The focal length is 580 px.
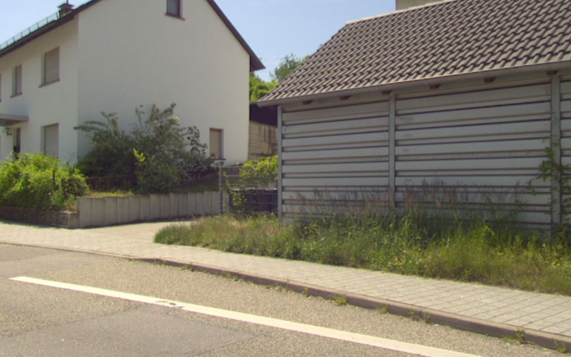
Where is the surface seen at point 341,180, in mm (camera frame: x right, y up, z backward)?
(973, -36, -10381)

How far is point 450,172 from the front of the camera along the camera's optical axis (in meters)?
9.19

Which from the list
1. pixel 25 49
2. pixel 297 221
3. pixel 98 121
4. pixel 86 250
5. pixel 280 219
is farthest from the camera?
pixel 25 49

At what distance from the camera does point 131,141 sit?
67.8 ft

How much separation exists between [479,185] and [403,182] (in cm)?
131

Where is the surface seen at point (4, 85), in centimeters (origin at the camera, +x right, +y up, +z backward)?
(-1232, 395, -2435)

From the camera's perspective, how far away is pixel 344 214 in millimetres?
9773

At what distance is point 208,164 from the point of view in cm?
2177

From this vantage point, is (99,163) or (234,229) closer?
(234,229)

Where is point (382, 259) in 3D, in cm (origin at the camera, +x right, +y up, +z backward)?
(139, -114, -853)

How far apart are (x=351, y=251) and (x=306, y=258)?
83 centimetres

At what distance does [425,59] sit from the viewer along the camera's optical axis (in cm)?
961

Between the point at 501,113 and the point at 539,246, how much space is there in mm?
1951

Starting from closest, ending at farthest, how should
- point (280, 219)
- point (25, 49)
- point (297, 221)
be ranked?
1. point (297, 221)
2. point (280, 219)
3. point (25, 49)

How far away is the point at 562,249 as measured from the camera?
24.8 ft

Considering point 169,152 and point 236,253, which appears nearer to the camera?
point 236,253

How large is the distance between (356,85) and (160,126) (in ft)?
44.2

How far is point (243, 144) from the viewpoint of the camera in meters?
25.3

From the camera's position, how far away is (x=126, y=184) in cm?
1775

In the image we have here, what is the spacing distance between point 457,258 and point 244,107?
1845cm

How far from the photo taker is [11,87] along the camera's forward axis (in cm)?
2379

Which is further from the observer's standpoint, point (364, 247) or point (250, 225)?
point (250, 225)

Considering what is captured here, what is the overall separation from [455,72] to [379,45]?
2891 mm
